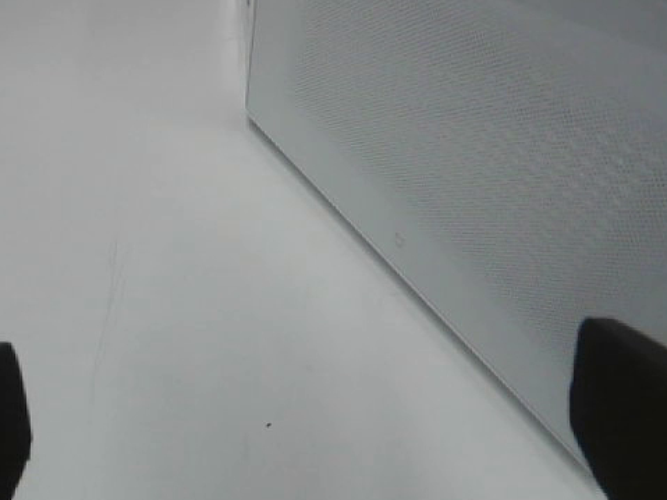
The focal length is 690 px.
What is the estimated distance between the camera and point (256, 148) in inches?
18.31

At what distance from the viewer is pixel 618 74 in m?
0.239

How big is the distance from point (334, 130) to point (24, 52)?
27.3cm

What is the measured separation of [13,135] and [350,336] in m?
0.263

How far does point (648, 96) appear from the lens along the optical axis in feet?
0.769

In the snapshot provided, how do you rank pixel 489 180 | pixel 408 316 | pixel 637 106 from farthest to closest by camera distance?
1. pixel 408 316
2. pixel 489 180
3. pixel 637 106

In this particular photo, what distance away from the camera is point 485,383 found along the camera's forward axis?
37.0 centimetres

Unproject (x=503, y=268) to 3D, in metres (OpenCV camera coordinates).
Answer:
(0.080, 0.008, 0.330)

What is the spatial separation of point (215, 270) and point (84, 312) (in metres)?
0.074

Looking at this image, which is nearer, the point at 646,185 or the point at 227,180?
the point at 646,185

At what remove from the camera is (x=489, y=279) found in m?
0.342

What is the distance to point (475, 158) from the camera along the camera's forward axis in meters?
0.311

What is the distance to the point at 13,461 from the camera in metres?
0.115

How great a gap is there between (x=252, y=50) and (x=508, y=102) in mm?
198

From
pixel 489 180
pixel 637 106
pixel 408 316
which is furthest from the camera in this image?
pixel 408 316

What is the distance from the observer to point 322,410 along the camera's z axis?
34.9 centimetres

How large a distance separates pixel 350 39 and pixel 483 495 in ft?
0.751

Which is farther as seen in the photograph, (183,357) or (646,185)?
(183,357)

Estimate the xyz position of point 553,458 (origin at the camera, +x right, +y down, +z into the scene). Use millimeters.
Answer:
(107, 101, 348)

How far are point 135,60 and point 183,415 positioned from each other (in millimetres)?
295

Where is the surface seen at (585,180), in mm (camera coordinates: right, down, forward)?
(97, -27, 270)

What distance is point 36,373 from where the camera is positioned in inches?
13.55

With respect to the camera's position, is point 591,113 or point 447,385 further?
point 447,385
